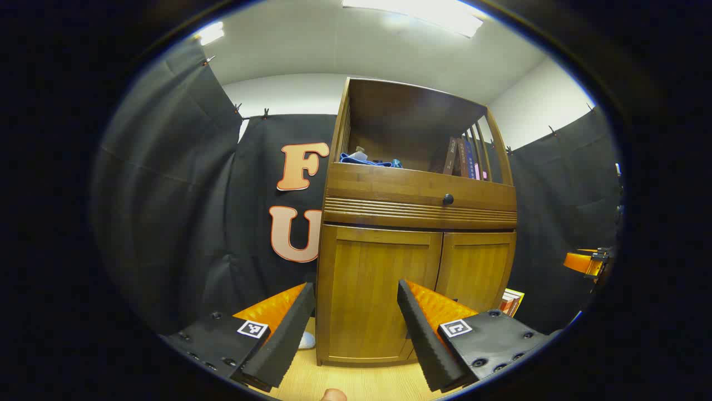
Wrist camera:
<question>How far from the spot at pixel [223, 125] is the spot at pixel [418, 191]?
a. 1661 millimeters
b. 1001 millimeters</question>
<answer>b.</answer>
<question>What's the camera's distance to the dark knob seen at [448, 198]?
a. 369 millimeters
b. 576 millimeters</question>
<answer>a.</answer>
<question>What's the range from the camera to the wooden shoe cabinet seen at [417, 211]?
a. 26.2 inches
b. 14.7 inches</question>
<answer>b.</answer>
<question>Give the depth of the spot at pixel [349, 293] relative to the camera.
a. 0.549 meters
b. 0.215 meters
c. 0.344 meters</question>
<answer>c.</answer>
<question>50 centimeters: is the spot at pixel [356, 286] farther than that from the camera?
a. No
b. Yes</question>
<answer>a.</answer>
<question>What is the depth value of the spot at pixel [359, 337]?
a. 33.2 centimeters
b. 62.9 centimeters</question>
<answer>a.</answer>
